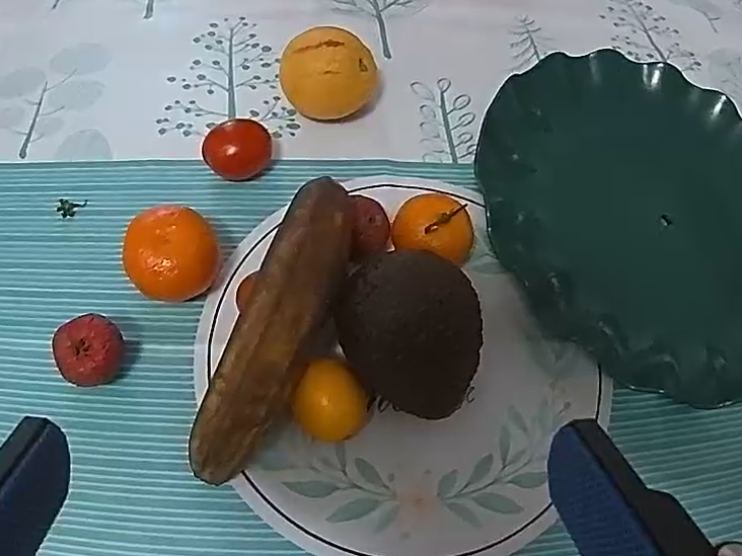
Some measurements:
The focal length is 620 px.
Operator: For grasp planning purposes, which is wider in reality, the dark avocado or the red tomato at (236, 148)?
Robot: the dark avocado
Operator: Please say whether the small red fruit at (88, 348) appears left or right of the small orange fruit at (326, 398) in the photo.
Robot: left
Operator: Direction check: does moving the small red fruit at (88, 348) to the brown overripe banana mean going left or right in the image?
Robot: right
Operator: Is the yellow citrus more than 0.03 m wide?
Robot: yep
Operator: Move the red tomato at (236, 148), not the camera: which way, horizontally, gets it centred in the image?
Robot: right
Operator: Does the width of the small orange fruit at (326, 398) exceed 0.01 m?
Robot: yep
